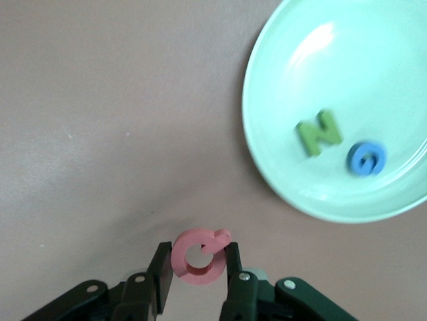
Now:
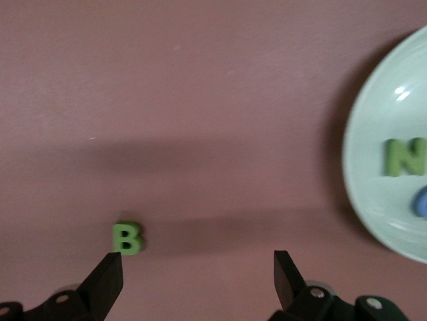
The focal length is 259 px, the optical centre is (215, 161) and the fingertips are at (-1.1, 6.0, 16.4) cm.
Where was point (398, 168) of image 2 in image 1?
[317, 146]
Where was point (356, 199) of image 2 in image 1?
[283, 191]
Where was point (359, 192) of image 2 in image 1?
[292, 185]
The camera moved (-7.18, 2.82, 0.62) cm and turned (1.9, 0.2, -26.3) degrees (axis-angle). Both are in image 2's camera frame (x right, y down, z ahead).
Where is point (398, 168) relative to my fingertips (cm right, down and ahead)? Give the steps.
Same point in image 1: (317, 146)
Lens distortion: small
With the camera's turn undone = (317, 146) rotated by (-1.9, -0.2, 26.3) degrees = (310, 201)
Disparity in x = 310 - 398 = -88 px
Pixels from centre = 310 - 215 = 95 px
Depth = (focal length * move right - pixels from centre * move ahead) / disparity = (259 * (-7.18) - 95 * 0.62) / (-88) = (-1859.62 - 58.9) / (-88) = -1918.52 / (-88) = 21.8 cm
Right of the camera: about 15.7 cm
Down from the camera: about 0.6 cm
From the fingertips = (right, down, depth) - fingertips = (15.7, 0.6, 21.8) - (-1.1, 6.0, 16.4) = (16.8, -5.4, 5.4) cm
Between the fingers? no
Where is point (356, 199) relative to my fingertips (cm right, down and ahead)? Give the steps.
Same point in image 1: (283, 191)
Lens distortion: small
With the camera's turn undone = (283, 191) rotated by (-1.9, -0.2, 26.3) degrees = (260, 226)
Disparity in x = 260 - 356 = -96 px
Pixels from centre = 260 - 215 = 45 px
Depth = (focal length * move right - pixels from centre * move ahead) / disparity = (259 * (-7.18) - 45 * 0.62) / (-96) = (-1859.62 - 27.9) / (-96) = -1887.52 / (-96) = 19.7 cm
Right of the camera: about 10.9 cm
Down from the camera: about 2.9 cm
From the fingertips = (right, down, depth) - fingertips = (10.9, 2.9, 19.7) - (-1.1, 6.0, 16.4) = (12.0, -3.1, 3.3) cm
Between the fingers? no
